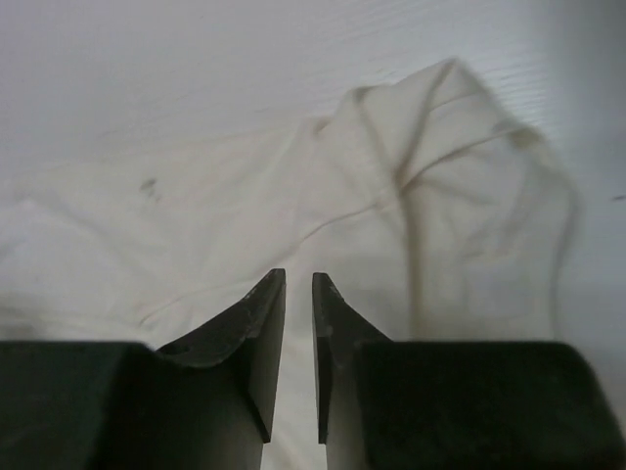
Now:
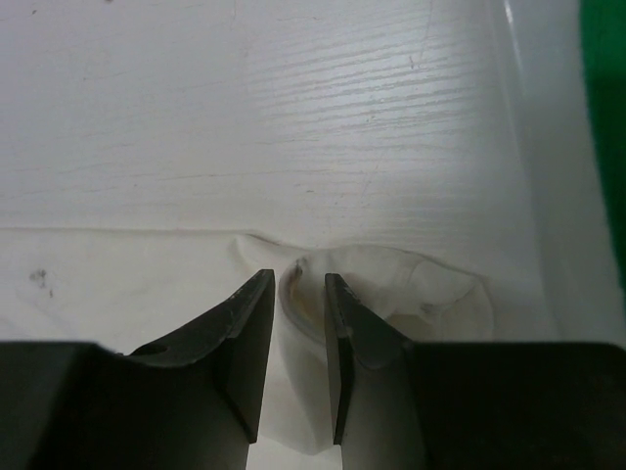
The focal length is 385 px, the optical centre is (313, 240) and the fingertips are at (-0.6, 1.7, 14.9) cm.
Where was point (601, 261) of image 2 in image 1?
out of view
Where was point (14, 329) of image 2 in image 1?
[126, 237]
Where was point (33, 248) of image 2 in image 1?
[145, 166]
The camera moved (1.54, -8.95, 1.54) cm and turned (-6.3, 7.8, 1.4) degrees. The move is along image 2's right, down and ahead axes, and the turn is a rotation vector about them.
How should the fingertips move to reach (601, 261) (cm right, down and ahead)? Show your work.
Same point in image 1: out of view, so can't triangulate
Depth ~ 14.3 cm
Right of the camera ~ 10.9 cm
Down from the camera ~ 0.8 cm
From the fingertips = (right, down, depth) - fingertips = (10.9, 0.8, 14.3) - (-0.6, 1.7, 14.9) = (11.5, -0.9, -0.6) cm
Would closing now pinch that exact spot? no
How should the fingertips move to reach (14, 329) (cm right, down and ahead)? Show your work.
Same point in image 1: (126, 237)
Lens distortion: small
With the camera's turn undone = (126, 237) rotated by (6.3, -7.8, -1.4) degrees = (54, 198)
Shift in y = 198 - 329 = -131 px
Pixels from centre = 198 - 240 = -42 px
Depth = (focal length * move down - pixels from centre * move ahead) / shift = (385 * (-8.95) - (-42) * 1.54) / (-131) = (-3445.75 - (-64.68)) / (-131) = -3381.07 / (-131) = 25.8 cm
Right of the camera ~ -20.4 cm
Down from the camera ~ 6.1 cm
From the fingertips = (right, down, depth) - fingertips = (-20.4, 6.1, 25.8) - (-0.6, 1.7, 14.9) = (-19.8, 4.4, 10.9) cm
Would closing now pinch that exact spot? no
